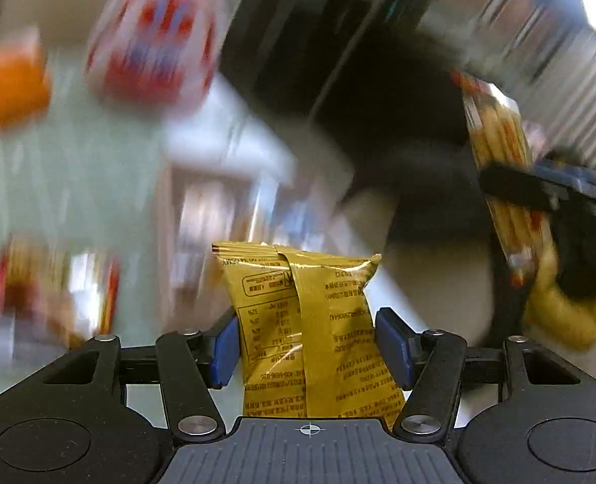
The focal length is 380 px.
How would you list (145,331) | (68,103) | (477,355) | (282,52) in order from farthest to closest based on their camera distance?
1. (282,52)
2. (68,103)
3. (145,331)
4. (477,355)

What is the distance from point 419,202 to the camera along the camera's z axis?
2.441 ft

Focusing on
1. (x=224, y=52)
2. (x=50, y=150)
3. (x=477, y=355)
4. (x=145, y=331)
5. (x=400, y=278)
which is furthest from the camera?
(x=224, y=52)

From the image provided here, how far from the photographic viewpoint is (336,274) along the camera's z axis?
139 mm

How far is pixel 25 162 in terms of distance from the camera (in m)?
0.370

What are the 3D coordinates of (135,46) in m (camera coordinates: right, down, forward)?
(-0.241, -0.284, 0.466)

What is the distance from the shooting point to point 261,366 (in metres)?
0.129

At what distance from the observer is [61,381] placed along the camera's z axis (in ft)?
0.239

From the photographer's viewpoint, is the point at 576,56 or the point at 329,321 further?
the point at 576,56

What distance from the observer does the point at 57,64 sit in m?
0.499

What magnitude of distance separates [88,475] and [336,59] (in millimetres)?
2579

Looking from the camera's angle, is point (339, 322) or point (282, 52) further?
point (282, 52)

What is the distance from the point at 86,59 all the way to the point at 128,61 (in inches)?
2.94

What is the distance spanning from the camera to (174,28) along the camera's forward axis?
1.542ft

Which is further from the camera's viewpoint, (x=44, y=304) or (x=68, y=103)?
(x=68, y=103)

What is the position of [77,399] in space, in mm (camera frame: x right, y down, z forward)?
(-45, 33, 63)

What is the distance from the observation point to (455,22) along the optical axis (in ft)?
6.644

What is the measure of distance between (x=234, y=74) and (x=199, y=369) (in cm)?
287.0

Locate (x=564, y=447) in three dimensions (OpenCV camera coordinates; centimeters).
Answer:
(4.6, 3.7, 4.7)

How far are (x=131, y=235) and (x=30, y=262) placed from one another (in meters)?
0.122

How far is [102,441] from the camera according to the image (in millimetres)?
54

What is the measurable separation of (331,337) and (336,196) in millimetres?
2050

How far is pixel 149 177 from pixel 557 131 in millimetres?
4676
